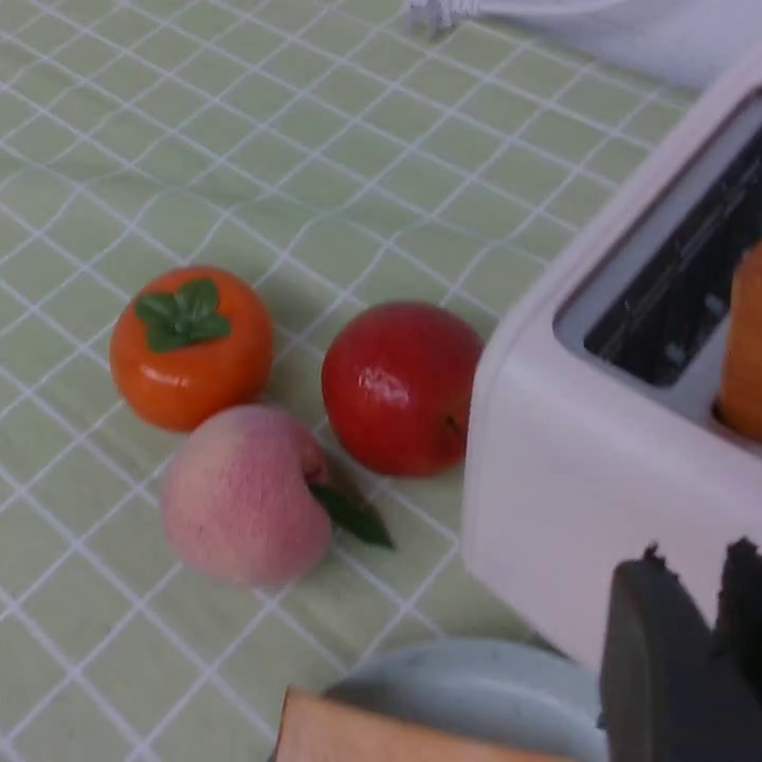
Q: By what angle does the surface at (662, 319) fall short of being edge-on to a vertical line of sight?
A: about 12 degrees
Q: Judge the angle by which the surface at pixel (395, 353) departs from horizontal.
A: about 15 degrees
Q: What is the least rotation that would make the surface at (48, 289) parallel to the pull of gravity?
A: about 90 degrees
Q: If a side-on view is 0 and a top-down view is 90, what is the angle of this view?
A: about 52 degrees
